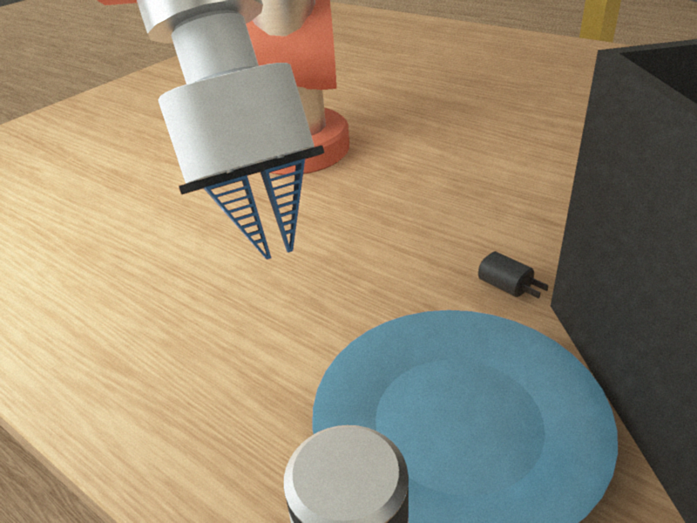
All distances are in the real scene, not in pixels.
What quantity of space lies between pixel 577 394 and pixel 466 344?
0.295 feet

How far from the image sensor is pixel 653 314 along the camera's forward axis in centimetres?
37.4

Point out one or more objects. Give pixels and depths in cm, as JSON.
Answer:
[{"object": "plate", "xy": [477, 417], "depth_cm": 43.6}, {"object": "charger", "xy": [509, 275], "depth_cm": 53.0}]

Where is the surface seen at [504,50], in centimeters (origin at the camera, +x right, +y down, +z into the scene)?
(26.4, -35.7, 104.1)

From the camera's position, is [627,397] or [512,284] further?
[512,284]

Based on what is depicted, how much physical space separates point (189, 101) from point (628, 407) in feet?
1.158

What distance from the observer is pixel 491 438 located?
0.421 m

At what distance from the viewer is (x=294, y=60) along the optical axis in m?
0.669

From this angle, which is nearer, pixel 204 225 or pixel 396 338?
pixel 396 338

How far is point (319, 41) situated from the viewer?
662mm

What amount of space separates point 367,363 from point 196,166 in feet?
0.642

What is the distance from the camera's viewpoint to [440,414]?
43.9 centimetres

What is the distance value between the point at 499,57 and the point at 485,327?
0.670 meters

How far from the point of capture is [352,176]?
72.9 centimetres

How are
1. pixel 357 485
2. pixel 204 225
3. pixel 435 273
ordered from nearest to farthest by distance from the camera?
pixel 357 485, pixel 435 273, pixel 204 225

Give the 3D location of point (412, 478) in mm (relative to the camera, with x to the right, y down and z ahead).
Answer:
(42, 141, 399)

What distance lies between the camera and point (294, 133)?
0.399 metres

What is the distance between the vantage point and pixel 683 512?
37.0 centimetres
